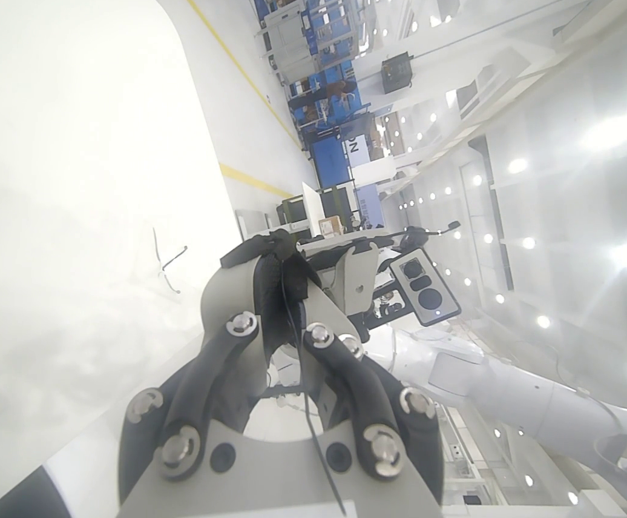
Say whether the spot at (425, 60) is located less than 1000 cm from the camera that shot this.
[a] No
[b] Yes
b
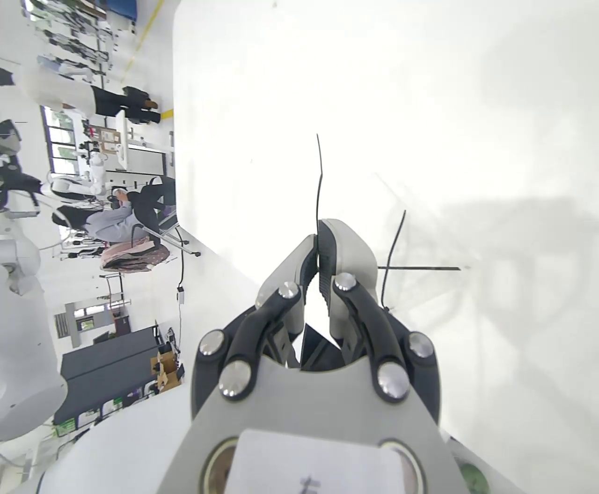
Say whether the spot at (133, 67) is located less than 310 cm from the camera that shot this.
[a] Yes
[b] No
b
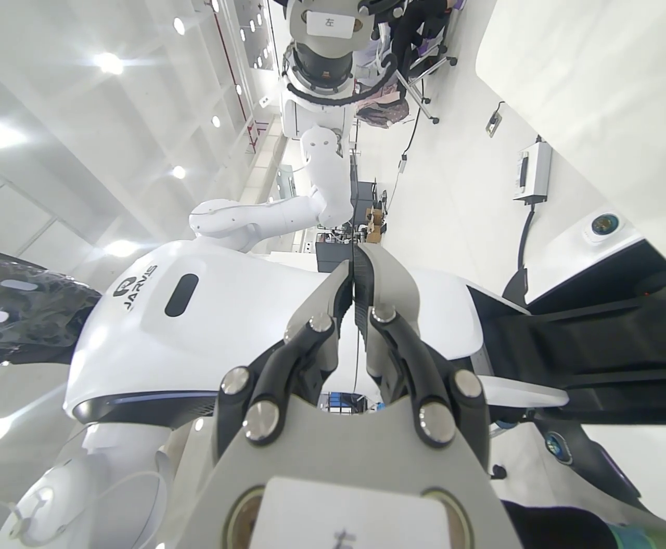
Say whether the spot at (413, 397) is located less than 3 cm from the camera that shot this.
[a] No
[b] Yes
a
